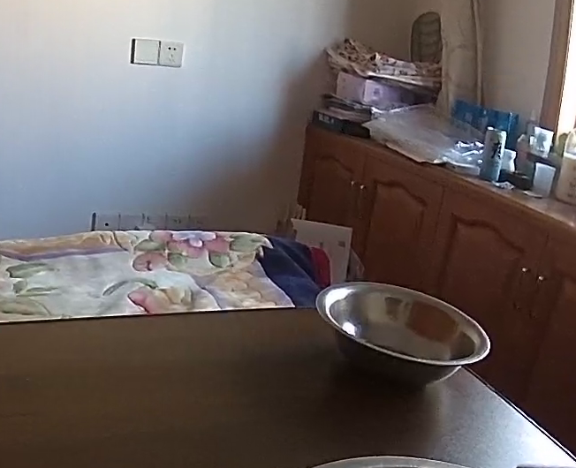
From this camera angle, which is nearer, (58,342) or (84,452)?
(84,452)

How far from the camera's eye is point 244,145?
93.39 inches

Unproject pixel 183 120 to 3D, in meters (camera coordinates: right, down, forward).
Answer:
(-0.348, -0.395, 2.238)

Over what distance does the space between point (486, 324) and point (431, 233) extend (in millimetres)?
327

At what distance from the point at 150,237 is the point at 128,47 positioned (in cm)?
90.0

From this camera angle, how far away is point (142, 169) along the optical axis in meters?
2.224

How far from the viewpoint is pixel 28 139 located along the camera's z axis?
2.007m

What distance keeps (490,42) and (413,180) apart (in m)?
0.641

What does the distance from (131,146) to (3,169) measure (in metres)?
0.433

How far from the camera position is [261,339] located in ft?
1.648

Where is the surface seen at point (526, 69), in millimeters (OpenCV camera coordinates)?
(792, -554, 2017)

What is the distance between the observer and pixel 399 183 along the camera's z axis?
2.004m

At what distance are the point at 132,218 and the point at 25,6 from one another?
2.696 ft

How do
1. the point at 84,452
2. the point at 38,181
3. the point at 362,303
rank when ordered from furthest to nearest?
the point at 38,181
the point at 362,303
the point at 84,452

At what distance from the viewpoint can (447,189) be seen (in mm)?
1814

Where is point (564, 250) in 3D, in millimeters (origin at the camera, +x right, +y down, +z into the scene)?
(645, 14, 1440)

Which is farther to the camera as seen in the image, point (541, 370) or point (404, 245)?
point (404, 245)

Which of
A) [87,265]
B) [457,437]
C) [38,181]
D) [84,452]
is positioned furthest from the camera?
[38,181]

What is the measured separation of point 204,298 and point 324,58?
1425 millimetres

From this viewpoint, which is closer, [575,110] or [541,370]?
[541,370]

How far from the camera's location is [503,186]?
1744 mm

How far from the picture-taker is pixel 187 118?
2.246m

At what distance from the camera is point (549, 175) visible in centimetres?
179.9
